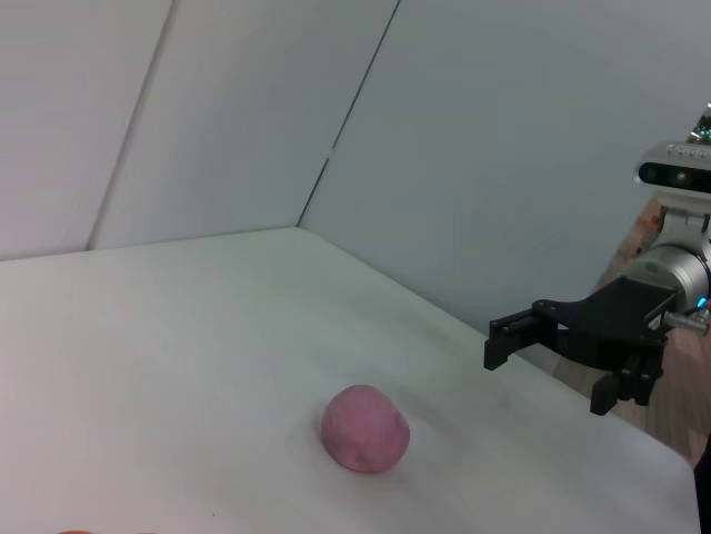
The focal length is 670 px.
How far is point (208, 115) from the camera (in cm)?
64.4
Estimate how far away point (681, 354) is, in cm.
330.7
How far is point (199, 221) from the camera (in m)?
0.73
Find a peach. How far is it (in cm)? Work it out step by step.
Location: (367, 427)
Edge pixels: (337, 396), (390, 469)
Size in the image = sqrt((390 - 337)**2 + (469 - 396)**2) = 90 px
Actual size ~ 6.1 cm
Depth = focal length * actual size / size in the image = 670 * 6.1 / 90 = 45.4 cm
